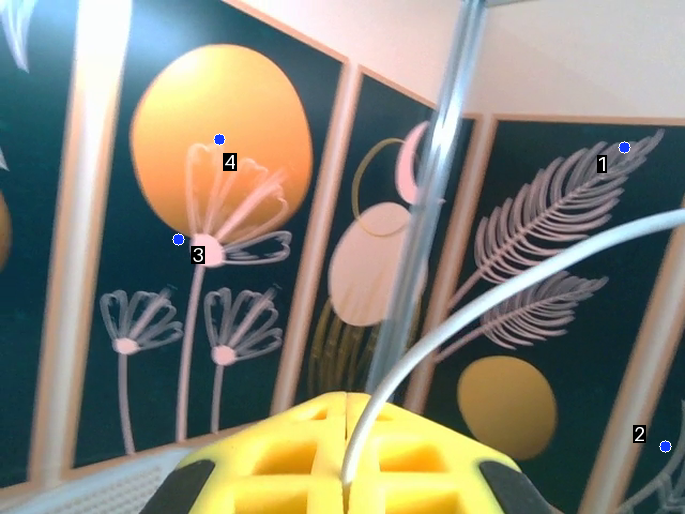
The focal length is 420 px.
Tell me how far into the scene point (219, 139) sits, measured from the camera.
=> around 553 millimetres
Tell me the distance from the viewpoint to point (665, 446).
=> around 582 millimetres
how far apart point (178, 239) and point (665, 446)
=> around 722 millimetres
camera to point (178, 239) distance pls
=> around 551 millimetres
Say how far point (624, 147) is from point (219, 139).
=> around 588 millimetres
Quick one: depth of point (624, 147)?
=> around 628 millimetres
